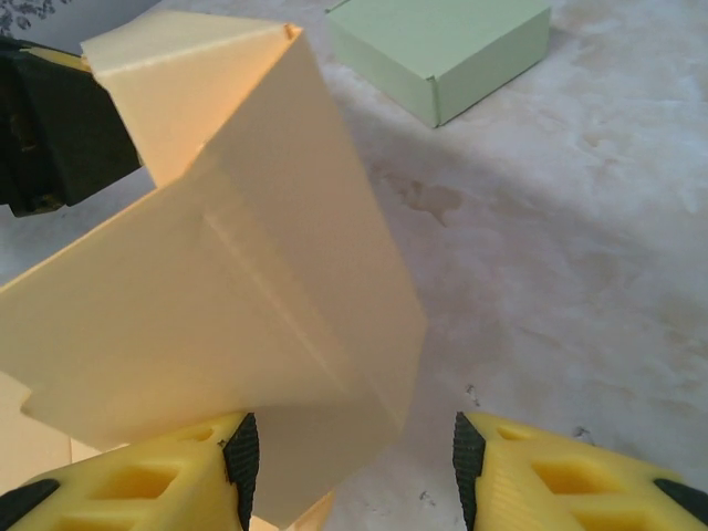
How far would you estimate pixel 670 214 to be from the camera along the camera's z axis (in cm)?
24.2

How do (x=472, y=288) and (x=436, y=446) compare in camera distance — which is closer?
(x=436, y=446)

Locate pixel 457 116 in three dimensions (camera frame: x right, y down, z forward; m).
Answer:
(0.077, -0.114, 0.322)

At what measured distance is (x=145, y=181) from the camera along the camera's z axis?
0.369 metres

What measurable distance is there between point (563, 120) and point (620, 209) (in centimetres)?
8.2

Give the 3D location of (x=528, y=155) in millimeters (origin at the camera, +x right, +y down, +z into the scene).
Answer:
(116, -76, 288)

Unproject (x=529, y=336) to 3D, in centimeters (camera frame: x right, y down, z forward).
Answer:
(9.2, 3.5, 22.7)

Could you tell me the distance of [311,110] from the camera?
90 mm

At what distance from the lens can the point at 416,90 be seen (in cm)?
30.8

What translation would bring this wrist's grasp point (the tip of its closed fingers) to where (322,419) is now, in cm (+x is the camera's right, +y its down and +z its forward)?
(-0.8, 0.0, 1.0)

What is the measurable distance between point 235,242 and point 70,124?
0.148 meters

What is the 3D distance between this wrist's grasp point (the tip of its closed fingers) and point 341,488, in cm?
13.9

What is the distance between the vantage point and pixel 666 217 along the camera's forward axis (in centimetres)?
24.1

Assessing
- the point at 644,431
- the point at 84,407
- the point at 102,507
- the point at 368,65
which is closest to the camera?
the point at 102,507

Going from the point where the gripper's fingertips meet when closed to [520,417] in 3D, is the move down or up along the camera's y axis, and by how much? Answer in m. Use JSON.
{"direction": "down", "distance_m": 0.036}

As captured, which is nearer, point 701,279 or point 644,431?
point 644,431

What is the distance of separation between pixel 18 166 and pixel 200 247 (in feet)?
0.524

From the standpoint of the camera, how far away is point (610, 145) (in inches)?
10.85

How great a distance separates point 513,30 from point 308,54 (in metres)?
0.266

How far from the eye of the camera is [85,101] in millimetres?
171

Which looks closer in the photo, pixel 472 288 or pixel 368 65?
pixel 472 288

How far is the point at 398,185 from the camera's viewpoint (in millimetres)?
302

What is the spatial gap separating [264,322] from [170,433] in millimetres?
26

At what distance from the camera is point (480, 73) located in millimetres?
304

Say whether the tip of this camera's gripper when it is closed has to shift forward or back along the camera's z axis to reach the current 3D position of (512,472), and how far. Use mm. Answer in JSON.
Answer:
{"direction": "back", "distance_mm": 28}

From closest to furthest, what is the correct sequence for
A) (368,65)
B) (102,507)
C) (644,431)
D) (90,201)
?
(102,507) → (644,431) → (368,65) → (90,201)

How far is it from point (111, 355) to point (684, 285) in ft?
0.841
